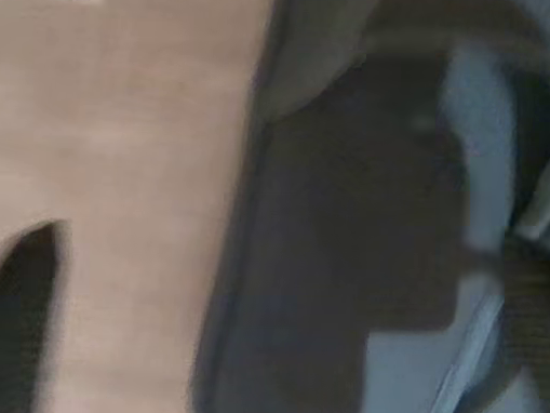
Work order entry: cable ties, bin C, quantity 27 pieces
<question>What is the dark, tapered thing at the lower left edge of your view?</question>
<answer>Probably one of your gripper's fingers</answer>
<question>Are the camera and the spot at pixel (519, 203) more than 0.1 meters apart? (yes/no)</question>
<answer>yes</answer>
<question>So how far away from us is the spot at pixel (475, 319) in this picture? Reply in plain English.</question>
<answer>Depth: 0.218 meters.</answer>
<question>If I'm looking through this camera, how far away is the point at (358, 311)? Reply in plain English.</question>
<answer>The camera is 0.216 meters from the point at (358, 311).</answer>
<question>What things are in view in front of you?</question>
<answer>A pale pinkish-tan surface, a large dark brownish-grey object, some blue-grey areas on the right, and dark shapes at the edges that look like gripper fingers.</answer>
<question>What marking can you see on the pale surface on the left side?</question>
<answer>It has faint, blurry patches and streaks of slightly lighter and darker tone.</answer>
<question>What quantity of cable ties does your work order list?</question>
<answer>27 pieces</answer>
